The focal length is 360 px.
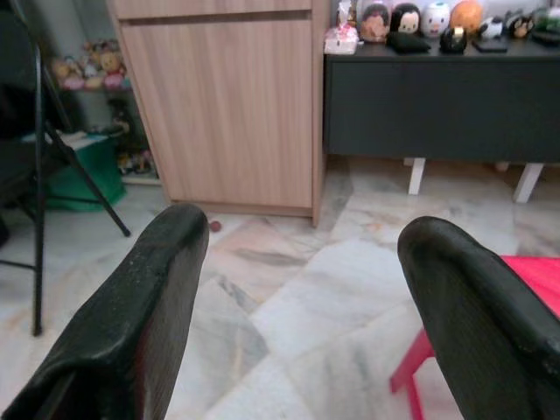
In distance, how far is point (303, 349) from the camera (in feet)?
2.849

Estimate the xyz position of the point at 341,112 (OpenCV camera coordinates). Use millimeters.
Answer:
(187, -310, 1132)

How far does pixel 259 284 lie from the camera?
3.404 ft

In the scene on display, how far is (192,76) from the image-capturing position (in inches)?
38.91

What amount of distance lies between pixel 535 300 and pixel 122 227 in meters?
1.283

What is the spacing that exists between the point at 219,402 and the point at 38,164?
2.343ft

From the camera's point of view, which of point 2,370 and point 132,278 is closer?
point 132,278

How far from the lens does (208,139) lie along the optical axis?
3.618 ft

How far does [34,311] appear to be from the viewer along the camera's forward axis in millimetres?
907

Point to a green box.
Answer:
(72,173)

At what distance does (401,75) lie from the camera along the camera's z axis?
1031mm

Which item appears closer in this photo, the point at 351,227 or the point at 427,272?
the point at 427,272

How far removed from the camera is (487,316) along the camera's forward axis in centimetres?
6.6

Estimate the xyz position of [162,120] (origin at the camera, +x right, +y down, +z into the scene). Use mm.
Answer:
(-370, -274, 1084)

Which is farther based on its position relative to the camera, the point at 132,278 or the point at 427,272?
the point at 427,272

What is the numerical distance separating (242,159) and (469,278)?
107.6 centimetres

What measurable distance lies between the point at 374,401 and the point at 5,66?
3.883 ft

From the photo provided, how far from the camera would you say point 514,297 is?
0.210 feet
